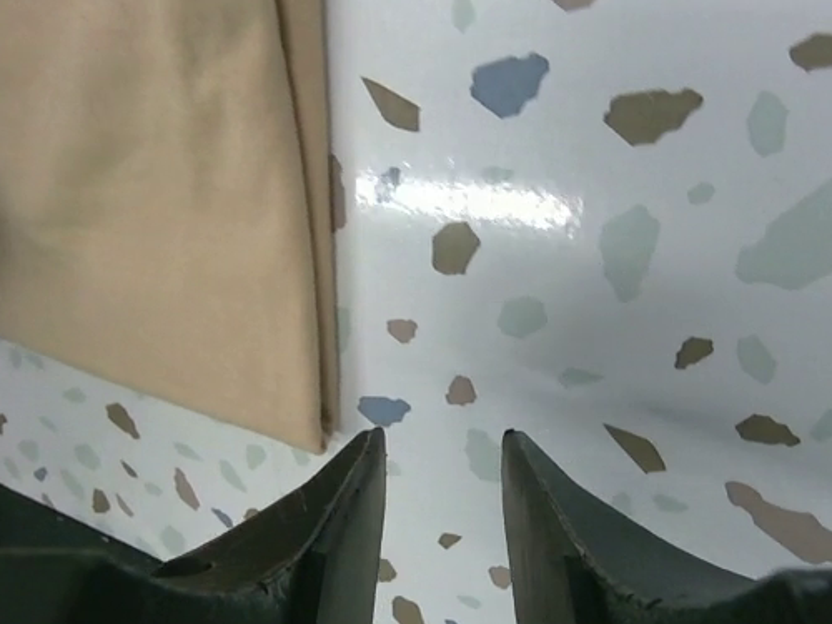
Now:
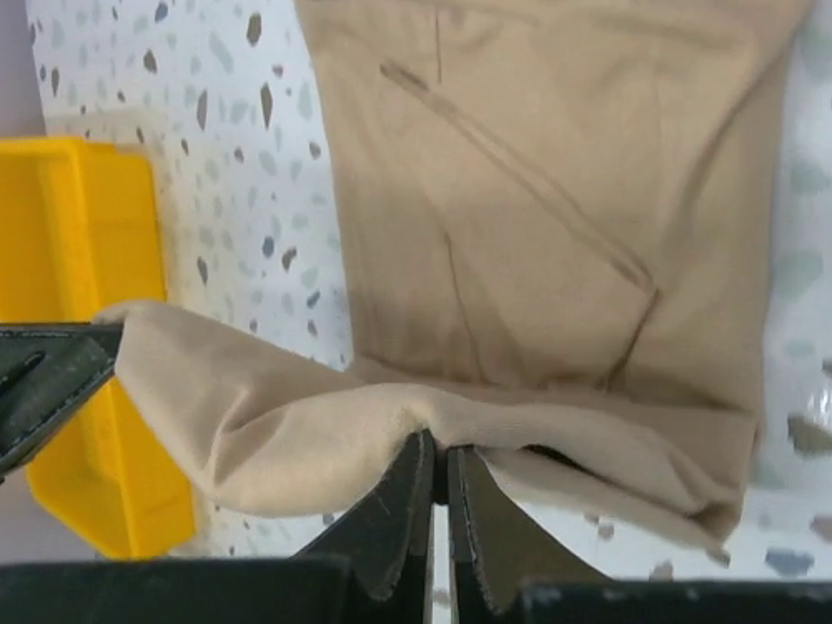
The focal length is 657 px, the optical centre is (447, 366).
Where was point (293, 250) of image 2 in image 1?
out of view
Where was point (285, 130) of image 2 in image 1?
out of view
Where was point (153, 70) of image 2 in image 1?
out of view
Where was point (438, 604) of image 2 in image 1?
moved
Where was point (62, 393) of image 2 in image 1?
out of view
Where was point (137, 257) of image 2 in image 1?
out of view
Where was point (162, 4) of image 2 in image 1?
out of view
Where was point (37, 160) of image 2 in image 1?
out of view
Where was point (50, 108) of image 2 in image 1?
out of view
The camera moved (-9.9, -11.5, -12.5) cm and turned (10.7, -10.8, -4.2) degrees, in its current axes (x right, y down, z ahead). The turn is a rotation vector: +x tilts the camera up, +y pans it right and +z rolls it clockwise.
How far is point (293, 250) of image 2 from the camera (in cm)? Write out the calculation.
Match in image 1: out of view, so can't triangulate
Depth ≈ 42.9 cm
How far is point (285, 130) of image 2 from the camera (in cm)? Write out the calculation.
Match in image 1: out of view, so can't triangulate
Depth ≈ 40.6 cm
